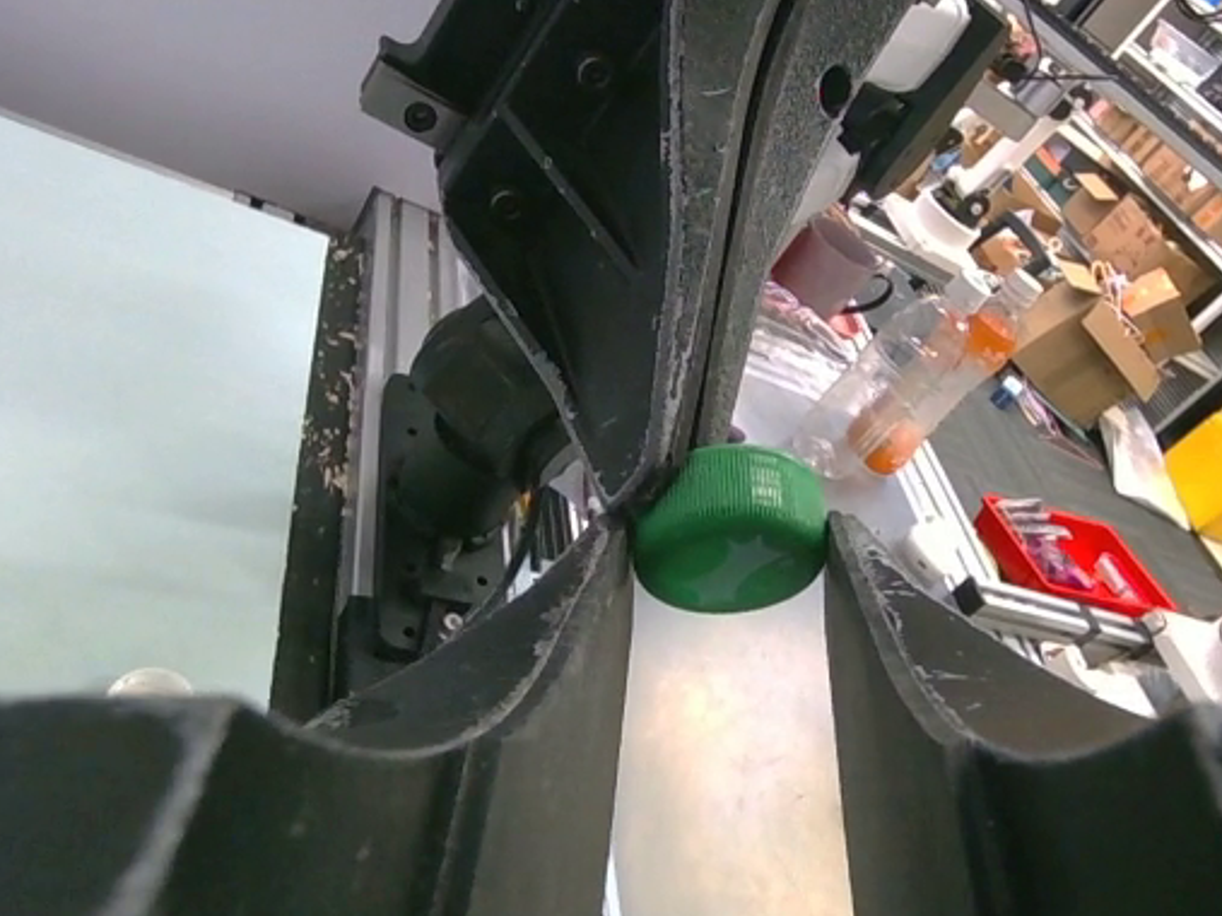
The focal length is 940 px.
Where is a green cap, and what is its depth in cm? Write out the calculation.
Location: (736, 541)
Edges: (635, 529), (825, 529)
Size in pixels = 825 - 635 = 190 px
Real size ~ 2.7 cm
Depth = focal length * real size / size in pixels = 940 * 2.7 / 190 = 13.4 cm
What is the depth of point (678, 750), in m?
0.52
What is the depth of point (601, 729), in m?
0.12
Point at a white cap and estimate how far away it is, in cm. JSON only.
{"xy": [970, 288], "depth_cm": 73.7}
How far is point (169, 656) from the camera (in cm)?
39.6
